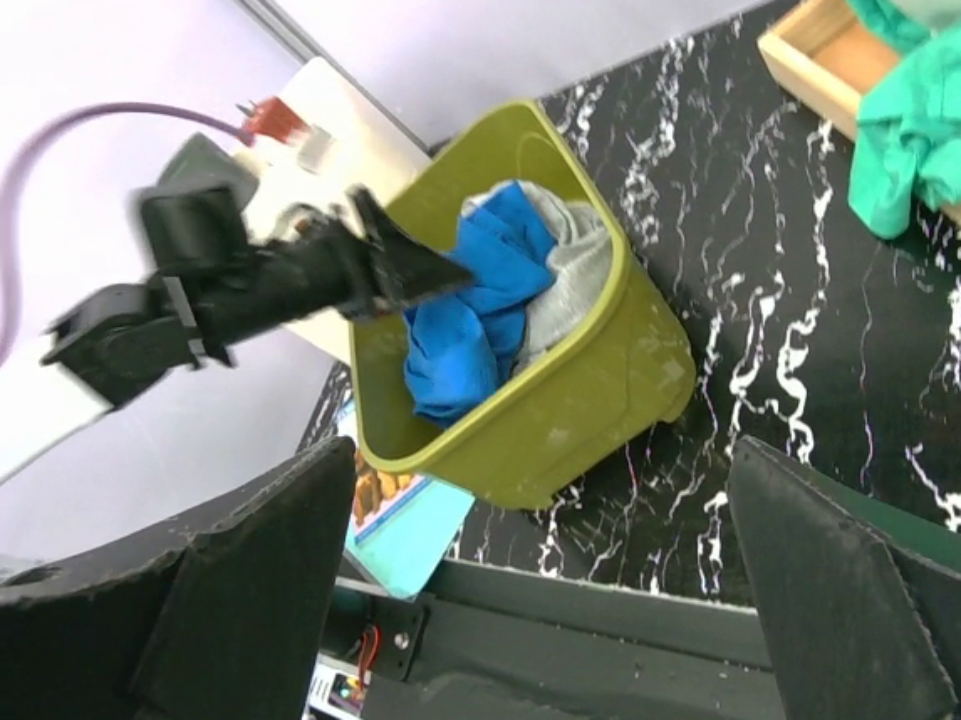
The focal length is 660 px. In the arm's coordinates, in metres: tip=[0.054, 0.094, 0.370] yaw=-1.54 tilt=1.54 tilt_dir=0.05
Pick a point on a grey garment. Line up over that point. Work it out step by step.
Grey garment: pixel (579, 262)
Where the gripper would land: (912, 699)
Error right in the picture ≈ -0.130 m
Error up in the picture ≈ 0.339 m
Picture right, in the arm's axes = (cos(yaw), sin(yaw)) = (cos(-1.54), sin(-1.54)) = (0.031, -1.000)
Picture up, in the arm's axes = (-sin(yaw), cos(yaw)) = (1.000, 0.031)
Move = error right × picture right + error up × picture up = -0.130 × (0.031, -1.000) + 0.339 × (1.000, 0.031) = (0.335, 0.141) m
Goal = tip + move = (0.054, 0.094) + (0.335, 0.141) = (0.389, 0.235) m
Distance to move = √(0.335² + 0.141²) = 0.363 m
Lined up before moving (within 0.02 m)? 0.363 ≥ 0.02, so no
